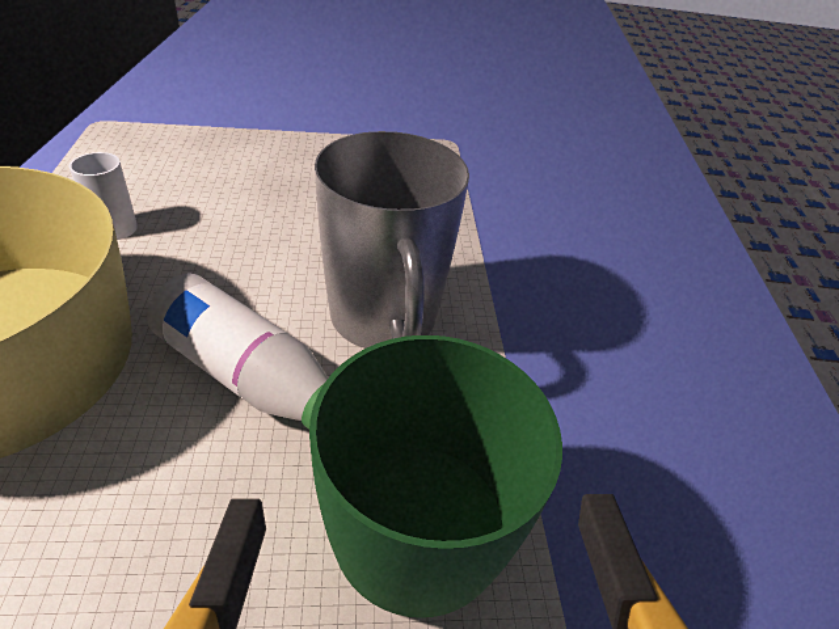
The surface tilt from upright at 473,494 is 90 degrees.
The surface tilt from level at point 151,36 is 90 degrees.
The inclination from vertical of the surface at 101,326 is 6 degrees.
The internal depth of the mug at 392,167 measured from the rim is 11.4 centimetres.
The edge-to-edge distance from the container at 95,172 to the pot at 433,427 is 27.2 centimetres.
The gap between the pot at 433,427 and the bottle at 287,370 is 1.9 centimetres.
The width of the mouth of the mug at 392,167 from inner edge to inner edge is 8.8 centimetres.
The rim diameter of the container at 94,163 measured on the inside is 3.1 centimetres.
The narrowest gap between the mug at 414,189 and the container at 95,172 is 17.0 centimetres.
